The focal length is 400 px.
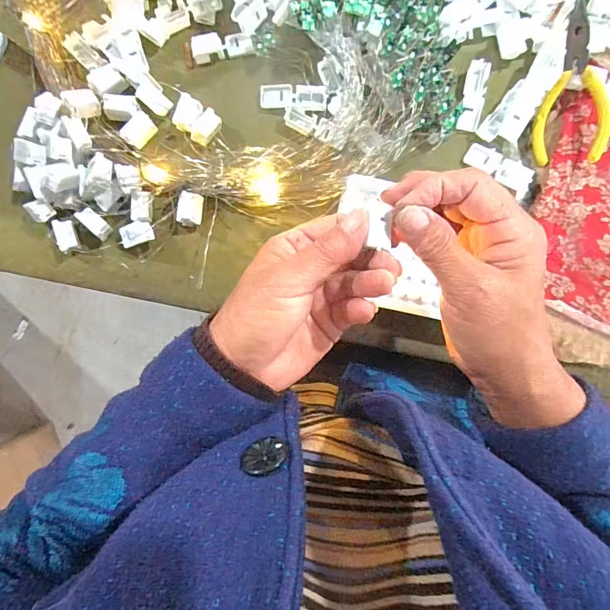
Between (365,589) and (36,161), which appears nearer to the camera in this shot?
(365,589)

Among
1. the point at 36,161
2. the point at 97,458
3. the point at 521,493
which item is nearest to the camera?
the point at 521,493

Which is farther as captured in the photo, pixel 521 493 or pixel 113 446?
pixel 113 446

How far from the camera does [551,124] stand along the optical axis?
329 millimetres

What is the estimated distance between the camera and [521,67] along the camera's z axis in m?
0.340

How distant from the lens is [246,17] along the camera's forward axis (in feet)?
1.071

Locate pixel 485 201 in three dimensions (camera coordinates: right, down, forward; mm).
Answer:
(94, -54, 207)

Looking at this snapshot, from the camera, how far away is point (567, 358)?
331mm

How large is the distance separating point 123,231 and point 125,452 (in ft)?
0.591

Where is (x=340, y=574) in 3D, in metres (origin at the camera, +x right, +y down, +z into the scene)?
(0.018, 0.137, 0.201)

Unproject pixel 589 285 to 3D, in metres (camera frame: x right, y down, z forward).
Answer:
(0.236, -0.016, 0.328)

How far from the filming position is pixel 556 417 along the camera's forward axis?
0.707 feet

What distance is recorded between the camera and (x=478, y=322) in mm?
206

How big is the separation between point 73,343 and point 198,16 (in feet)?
3.121

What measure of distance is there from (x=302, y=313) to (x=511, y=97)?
27.1cm

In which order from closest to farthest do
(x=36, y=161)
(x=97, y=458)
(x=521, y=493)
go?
(x=521, y=493) → (x=97, y=458) → (x=36, y=161)

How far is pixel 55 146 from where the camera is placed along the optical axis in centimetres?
29.6

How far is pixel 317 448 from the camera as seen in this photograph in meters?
0.255

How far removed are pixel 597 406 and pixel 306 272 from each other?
178mm

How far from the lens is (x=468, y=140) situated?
0.341m

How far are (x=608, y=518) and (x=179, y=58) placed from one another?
0.444 meters

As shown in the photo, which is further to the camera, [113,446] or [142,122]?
[142,122]

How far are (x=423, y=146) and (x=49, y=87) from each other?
1.021 feet
